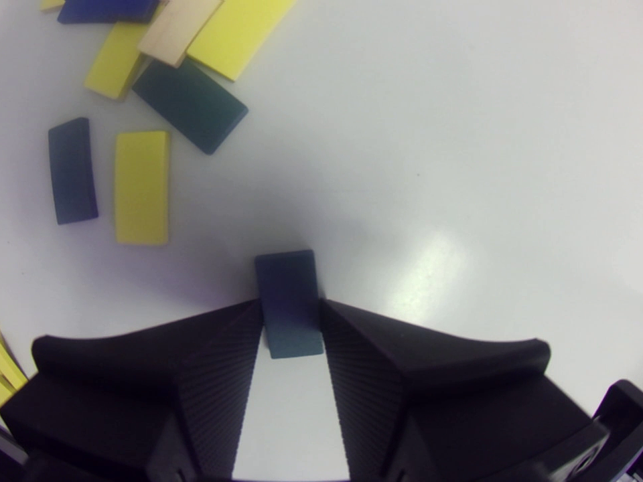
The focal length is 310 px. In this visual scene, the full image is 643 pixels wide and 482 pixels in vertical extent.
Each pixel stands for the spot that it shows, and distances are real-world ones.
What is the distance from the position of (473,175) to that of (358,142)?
0.164 ft

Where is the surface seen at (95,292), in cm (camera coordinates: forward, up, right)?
(10.7, -2.4, -9.8)

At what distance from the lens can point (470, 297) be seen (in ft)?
0.408

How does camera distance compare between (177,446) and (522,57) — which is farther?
(522,57)

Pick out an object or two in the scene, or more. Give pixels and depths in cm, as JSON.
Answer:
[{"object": "green brick", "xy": [285, 280], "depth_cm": 11.9}]

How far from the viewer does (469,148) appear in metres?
0.109

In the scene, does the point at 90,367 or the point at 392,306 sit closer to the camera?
the point at 90,367

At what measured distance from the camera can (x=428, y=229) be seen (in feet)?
0.376

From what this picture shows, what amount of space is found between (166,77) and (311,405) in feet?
0.492

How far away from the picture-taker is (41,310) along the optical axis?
106 millimetres

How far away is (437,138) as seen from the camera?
0.107m

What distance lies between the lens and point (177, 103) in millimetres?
90

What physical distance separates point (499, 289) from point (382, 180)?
79 mm

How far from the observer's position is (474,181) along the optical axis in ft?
0.369

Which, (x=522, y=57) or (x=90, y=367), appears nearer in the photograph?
(x=90, y=367)

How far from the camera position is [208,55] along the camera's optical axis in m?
0.084

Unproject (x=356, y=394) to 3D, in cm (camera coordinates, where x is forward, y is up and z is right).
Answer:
(8.2, -4.5, 1.1)

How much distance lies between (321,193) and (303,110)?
0.030 metres
